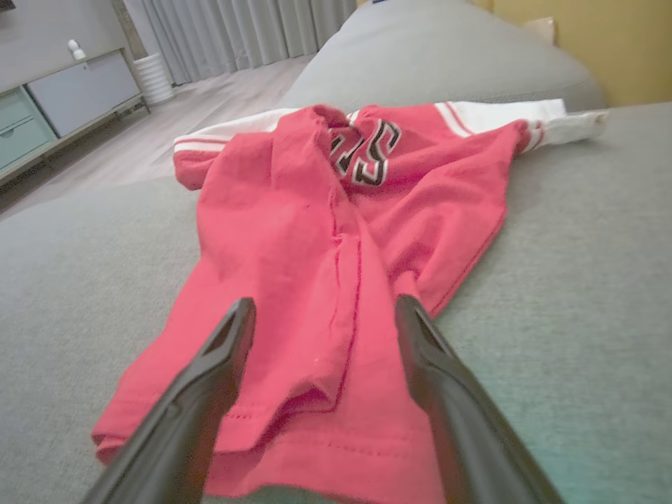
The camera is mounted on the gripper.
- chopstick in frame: nope
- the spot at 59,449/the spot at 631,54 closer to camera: the spot at 59,449
